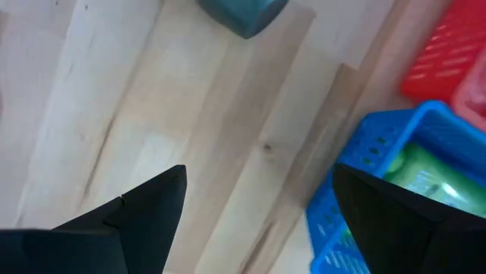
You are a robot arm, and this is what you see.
The blue basket at 427,125: offset from the fingertips, in the hand frame?
Shift 9.9 cm right, 1.0 cm up and 4.1 cm forward.
